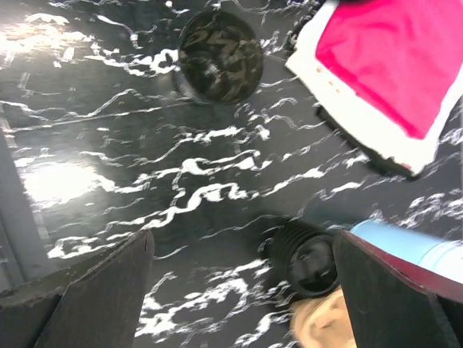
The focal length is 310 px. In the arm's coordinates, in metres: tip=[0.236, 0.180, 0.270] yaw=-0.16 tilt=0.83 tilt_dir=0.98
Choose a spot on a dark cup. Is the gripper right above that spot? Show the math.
Dark cup: pixel (221, 59)
Going straight down, the gripper lands at: (157, 186)
Gap right in the picture ≈ 0.081 m
Gap up in the picture ≈ 0.156 m
Picture right, in the arm's axes = (cos(yaw), sin(yaw)) = (cos(-0.16), sin(-0.16)) = (0.987, -0.159)
Picture up, in the arm's axes = (-sin(yaw), cos(yaw)) = (0.159, 0.987)
Move = gap right * picture right + gap up * picture up = 0.081 * (0.987, -0.159) + 0.156 * (0.159, 0.987) = (0.105, 0.141) m
Target = tip + move = (0.236, 0.180) + (0.105, 0.141) = (0.341, 0.321) m
Distance to move = sqrt(0.105^2 + 0.141^2) = 0.176 m
Lined up (within 0.02 m)? 0.176 >= 0.02, so no
